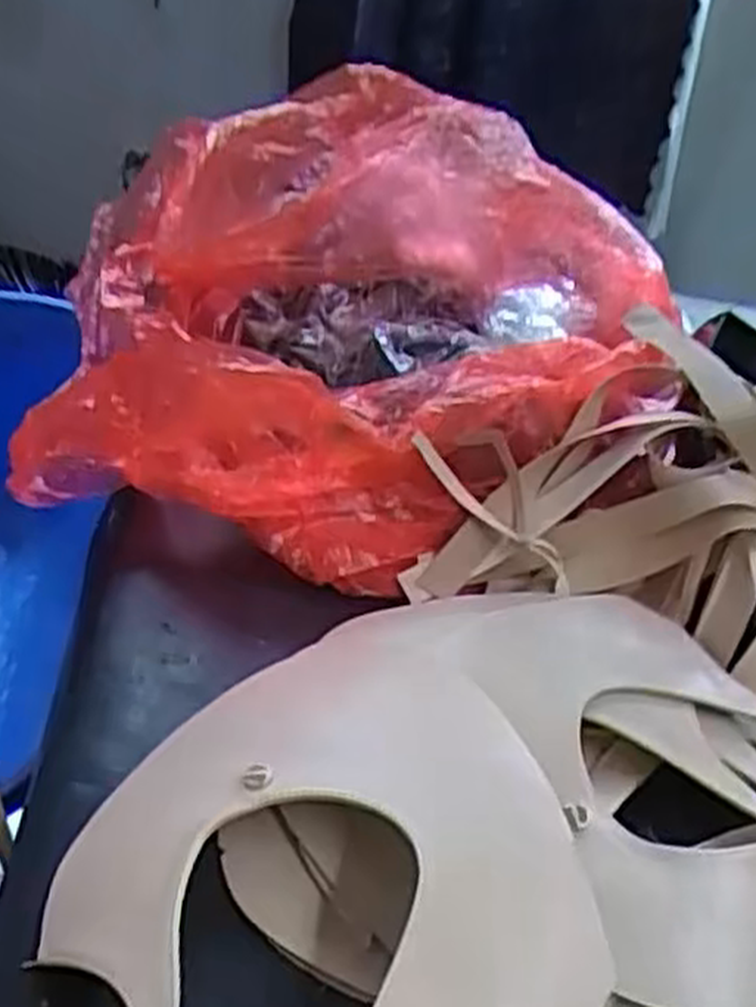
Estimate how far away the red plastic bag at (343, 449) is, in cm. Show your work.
Endpoints: (141, 167), (661, 360)
True span ≈ 30.6 cm
Span in the image = sqrt((661 - 141)^2 + (360 - 167)^2) = 555 px
Focal length ≈ 1040 px
Distance from the camera = focal length * true span / span in the image = 1040 * 30.6 / 555 = 57.3 cm
